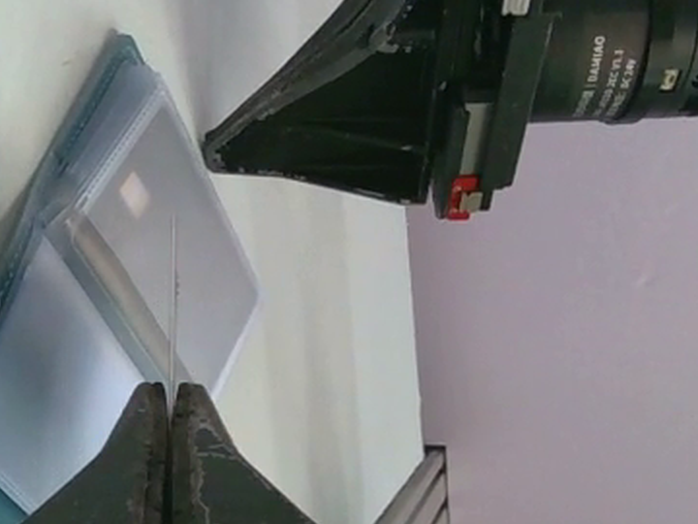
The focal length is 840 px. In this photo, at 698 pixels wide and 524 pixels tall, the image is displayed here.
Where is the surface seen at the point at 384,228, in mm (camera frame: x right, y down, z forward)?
(22, -23, 591)

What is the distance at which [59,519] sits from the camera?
82mm

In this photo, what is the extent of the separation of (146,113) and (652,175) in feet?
1.759

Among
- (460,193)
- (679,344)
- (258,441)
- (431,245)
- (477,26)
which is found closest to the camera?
(477,26)

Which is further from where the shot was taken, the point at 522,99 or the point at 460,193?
the point at 460,193

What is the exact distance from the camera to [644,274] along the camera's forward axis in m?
0.693

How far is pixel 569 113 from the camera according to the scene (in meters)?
0.278

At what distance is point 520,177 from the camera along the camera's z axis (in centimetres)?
71.3

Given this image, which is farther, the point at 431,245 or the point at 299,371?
the point at 431,245

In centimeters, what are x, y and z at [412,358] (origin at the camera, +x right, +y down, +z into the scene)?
(4.4, 7.3, 64.5)

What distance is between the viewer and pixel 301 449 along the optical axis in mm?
393

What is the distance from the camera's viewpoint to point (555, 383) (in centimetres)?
71.5

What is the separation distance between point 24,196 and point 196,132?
0.370 ft

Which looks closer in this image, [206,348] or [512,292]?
[206,348]

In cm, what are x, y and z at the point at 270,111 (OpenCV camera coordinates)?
(-2.8, -5.2, 29.2)

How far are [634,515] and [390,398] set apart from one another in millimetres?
260

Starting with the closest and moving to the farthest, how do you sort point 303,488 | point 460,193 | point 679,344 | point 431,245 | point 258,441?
point 460,193 < point 258,441 < point 303,488 < point 679,344 < point 431,245

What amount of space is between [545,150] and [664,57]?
0.446 m

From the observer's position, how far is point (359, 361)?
507 millimetres

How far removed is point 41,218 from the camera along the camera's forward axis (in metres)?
0.203

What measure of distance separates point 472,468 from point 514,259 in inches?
7.14

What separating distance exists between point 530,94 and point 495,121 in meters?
0.012

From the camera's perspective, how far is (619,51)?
10.39 inches
